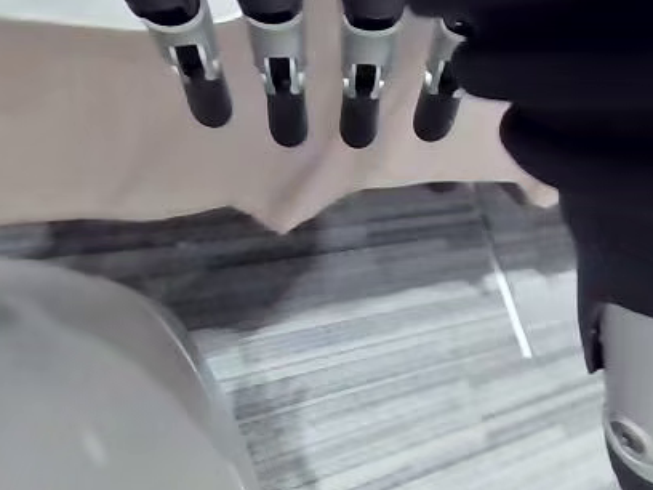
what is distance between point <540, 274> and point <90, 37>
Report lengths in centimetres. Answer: Roughly 71.2 centimetres.
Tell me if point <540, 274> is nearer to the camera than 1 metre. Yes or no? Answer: yes
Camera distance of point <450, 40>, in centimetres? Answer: Close to 12.1 centimetres.
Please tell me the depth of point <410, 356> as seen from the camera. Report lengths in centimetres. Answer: Somewhere near 65.0 centimetres.
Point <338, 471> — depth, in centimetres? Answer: I'd estimate 58.2 centimetres.
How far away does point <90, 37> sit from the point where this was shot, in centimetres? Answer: Somewhere near 20.1 centimetres.
